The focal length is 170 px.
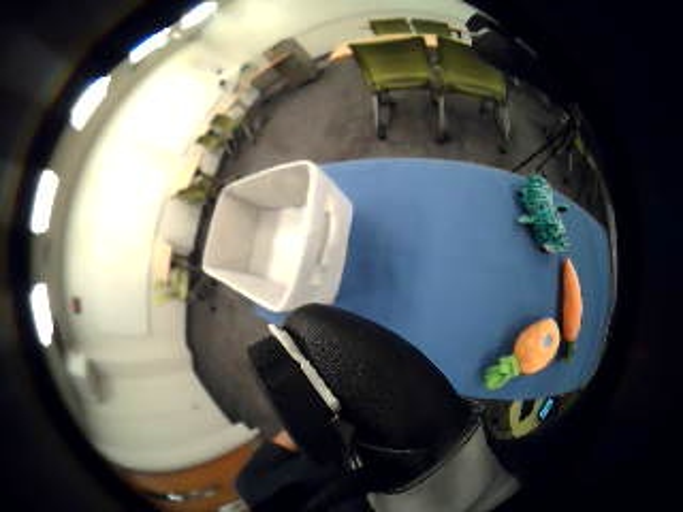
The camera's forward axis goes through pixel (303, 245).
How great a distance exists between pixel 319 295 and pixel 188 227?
281.9cm

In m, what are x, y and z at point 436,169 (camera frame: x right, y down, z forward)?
(0.274, -0.157, 0.264)

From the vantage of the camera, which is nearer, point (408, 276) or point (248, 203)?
point (408, 276)

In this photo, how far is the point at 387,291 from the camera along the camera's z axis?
0.283 meters

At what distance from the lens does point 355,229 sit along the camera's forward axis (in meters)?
0.346

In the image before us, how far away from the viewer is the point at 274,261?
1.450ft

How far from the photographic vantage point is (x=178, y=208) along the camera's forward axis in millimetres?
2167

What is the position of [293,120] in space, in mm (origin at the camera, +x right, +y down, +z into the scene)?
(-137, -1648, 1849)

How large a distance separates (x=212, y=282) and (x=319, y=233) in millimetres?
2188

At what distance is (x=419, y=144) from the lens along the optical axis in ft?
3.069

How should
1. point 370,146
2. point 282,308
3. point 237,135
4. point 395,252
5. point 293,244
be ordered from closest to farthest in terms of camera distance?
point 282,308, point 395,252, point 293,244, point 370,146, point 237,135

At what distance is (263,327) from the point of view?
1365 mm

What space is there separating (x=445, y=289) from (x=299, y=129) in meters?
2.113

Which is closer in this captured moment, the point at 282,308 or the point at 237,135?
the point at 282,308

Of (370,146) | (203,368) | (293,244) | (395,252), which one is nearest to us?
(395,252)

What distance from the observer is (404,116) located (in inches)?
40.79

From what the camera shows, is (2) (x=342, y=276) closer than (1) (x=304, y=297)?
No

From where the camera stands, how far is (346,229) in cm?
34.0

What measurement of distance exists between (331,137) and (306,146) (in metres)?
0.292

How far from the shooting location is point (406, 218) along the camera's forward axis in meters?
0.288

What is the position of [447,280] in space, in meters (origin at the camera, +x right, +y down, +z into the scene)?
(0.246, 0.061, 0.224)

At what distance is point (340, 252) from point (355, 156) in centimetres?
121.3

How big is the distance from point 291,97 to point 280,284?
306.7cm
